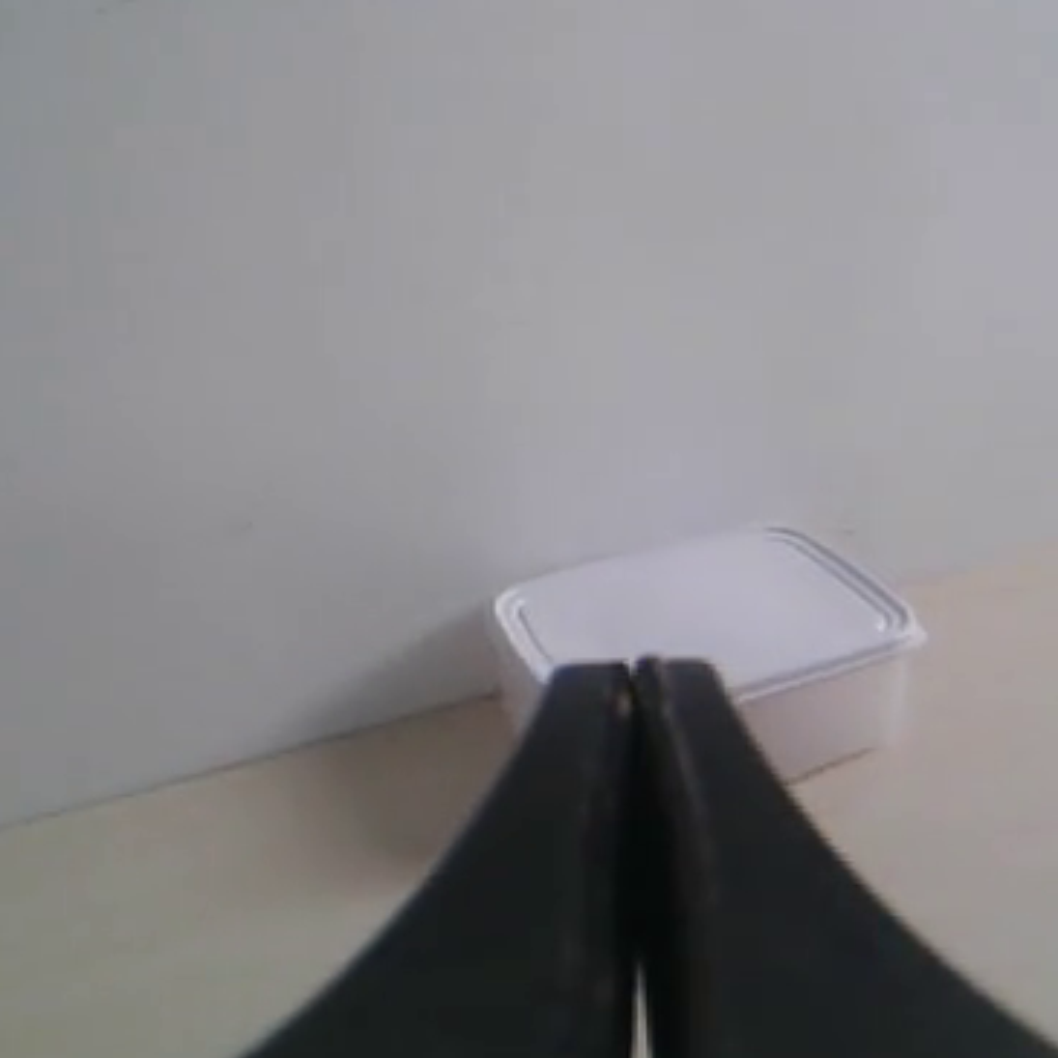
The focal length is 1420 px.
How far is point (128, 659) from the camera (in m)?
0.634
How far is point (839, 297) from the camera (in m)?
0.715
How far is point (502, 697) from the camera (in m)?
0.698
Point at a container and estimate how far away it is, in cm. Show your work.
Location: (726, 627)
Edge pixels: (496, 600), (907, 675)
Apparent size = sqrt((907 - 496)^2 + (675 - 600)^2) = 418 px
Real size ≈ 19.6 cm
Distance = focal length * real size / apparent size = 1420 * 19.6 / 418 = 66.6 cm
